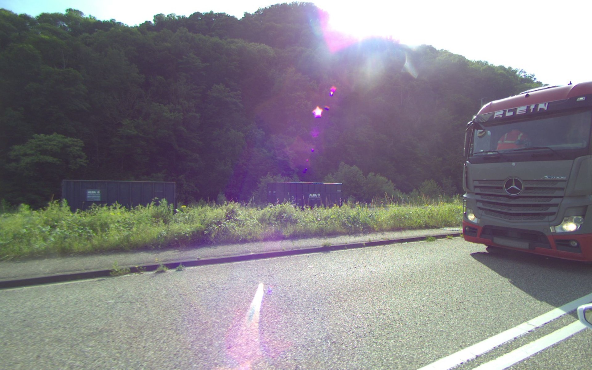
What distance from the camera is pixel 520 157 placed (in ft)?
22.8

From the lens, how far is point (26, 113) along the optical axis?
6600 centimetres

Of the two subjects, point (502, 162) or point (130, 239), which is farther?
point (502, 162)

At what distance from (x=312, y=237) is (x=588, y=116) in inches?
291

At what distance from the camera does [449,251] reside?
675cm

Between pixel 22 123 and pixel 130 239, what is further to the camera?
pixel 22 123

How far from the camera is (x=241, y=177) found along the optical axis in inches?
2988

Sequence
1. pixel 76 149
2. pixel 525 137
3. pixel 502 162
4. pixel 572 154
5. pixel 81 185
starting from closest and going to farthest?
pixel 572 154, pixel 502 162, pixel 525 137, pixel 81 185, pixel 76 149

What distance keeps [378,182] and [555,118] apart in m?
39.1

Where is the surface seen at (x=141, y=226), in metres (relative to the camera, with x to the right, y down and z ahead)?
(-3.57, 0.87, 6.93)

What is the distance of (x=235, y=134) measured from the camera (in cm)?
7893

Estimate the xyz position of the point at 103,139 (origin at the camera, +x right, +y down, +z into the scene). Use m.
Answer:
(-45.84, -10.88, 71.32)

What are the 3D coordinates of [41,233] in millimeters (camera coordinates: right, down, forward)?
(-5169, 890, 6106)

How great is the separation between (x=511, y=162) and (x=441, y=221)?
473 centimetres

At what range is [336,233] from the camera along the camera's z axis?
27.3 ft

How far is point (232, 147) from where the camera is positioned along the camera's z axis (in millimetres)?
77750

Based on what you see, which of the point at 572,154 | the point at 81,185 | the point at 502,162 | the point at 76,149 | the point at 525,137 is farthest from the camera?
the point at 76,149

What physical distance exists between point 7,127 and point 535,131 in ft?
262

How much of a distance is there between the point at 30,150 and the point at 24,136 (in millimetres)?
9107

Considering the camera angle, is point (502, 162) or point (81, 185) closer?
point (502, 162)

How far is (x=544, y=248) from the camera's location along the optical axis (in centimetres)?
721

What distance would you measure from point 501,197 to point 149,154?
75742 millimetres

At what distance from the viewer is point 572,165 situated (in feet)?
20.2
